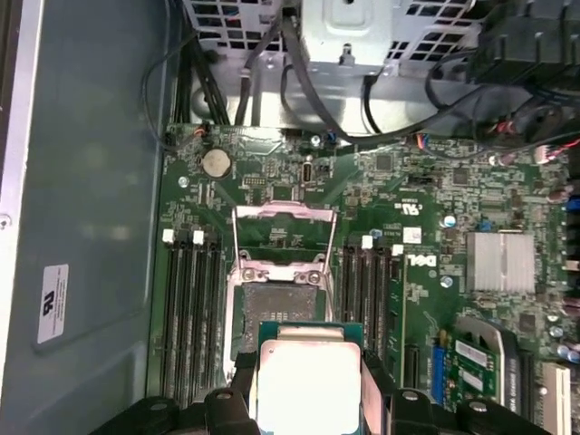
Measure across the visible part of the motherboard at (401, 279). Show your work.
Physical size ≈ 29.8 cm
Edge pixels: (155, 261), (562, 292)
Size in the image = √((562 − 155)² + (292 − 261)²) = 408 px
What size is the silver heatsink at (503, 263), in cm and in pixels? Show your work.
Physical size ≈ 4.7 cm
Edge pixels: (468, 263), (534, 263)
Size in the image = 534 − 468 = 66 px
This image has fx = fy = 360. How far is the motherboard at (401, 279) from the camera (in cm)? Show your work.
Distance = focal length × physical size / size in the image = 360 × 29.8 / 408 = 26.3 cm
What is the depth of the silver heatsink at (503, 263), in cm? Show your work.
Distance = focal length × physical size / size in the image = 360 × 4.7 / 66 = 25.6 cm
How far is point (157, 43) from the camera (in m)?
0.24
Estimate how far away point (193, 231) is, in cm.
25.6
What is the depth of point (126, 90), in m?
0.20
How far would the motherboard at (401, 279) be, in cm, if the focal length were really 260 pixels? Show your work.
Distance = focal length × physical size / size in the image = 260 × 29.8 / 408 = 19.0 cm
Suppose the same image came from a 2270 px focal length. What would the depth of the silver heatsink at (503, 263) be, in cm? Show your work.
Distance = focal length × physical size / size in the image = 2270 × 4.7 / 66 = 161.7 cm
